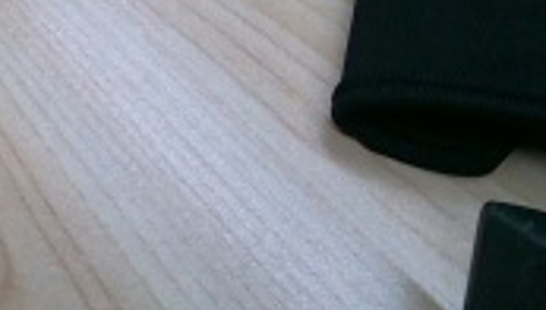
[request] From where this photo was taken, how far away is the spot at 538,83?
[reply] 0.115 meters
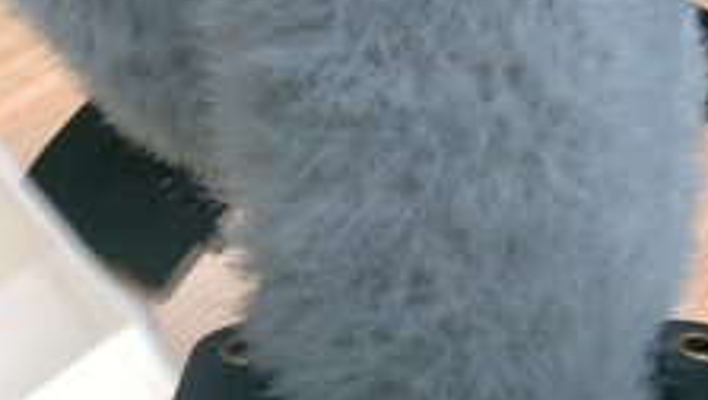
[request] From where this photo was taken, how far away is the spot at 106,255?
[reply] 0.346 meters
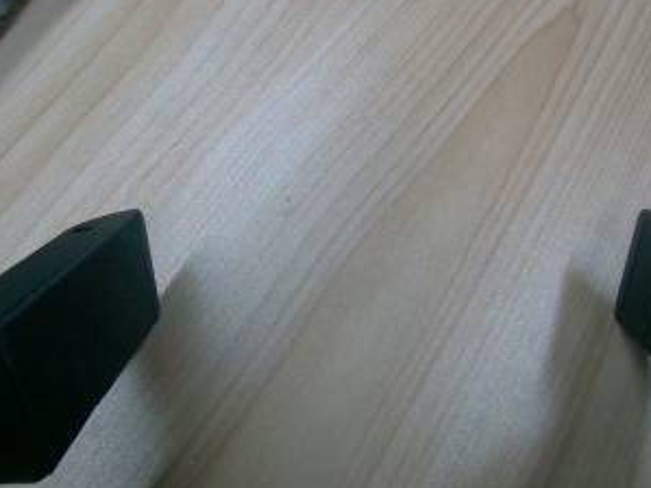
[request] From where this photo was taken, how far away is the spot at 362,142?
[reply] 0.110 meters
